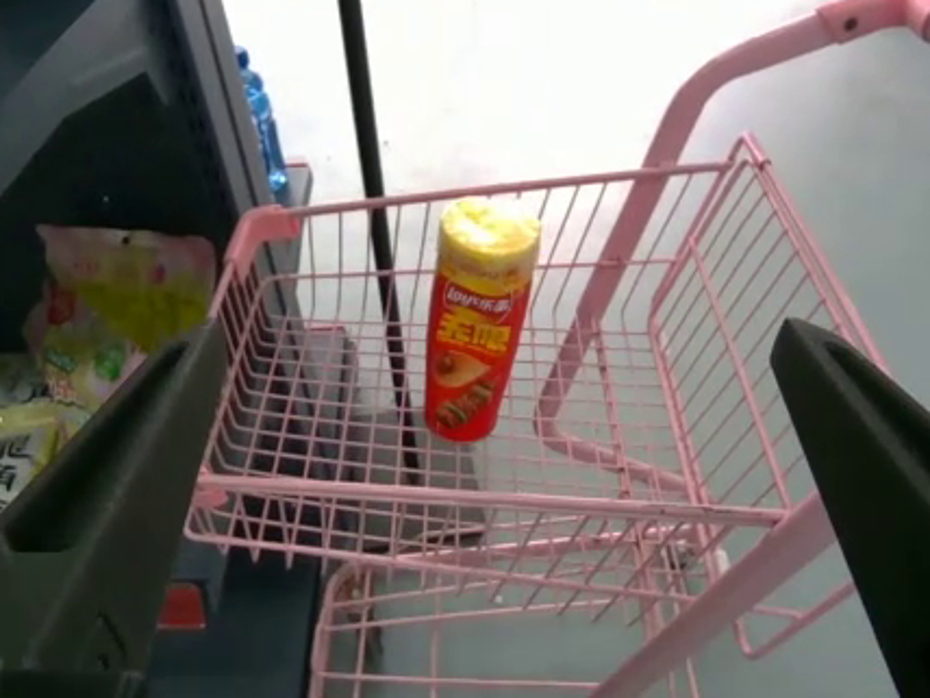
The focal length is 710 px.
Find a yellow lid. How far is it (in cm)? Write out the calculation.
Position in the image: (492, 238)
Endpoints: (443, 226), (538, 236)
Size in the image = sqrt((538 - 443)**2 + (236 - 226)**2) = 96 px
Physical size ~ 6.3 cm
Distance = focal length * physical size / size in the image = 710 * 6.3 / 96 = 46.6 cm
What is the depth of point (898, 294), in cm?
160.8
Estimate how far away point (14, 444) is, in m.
0.665
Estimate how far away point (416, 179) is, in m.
2.034
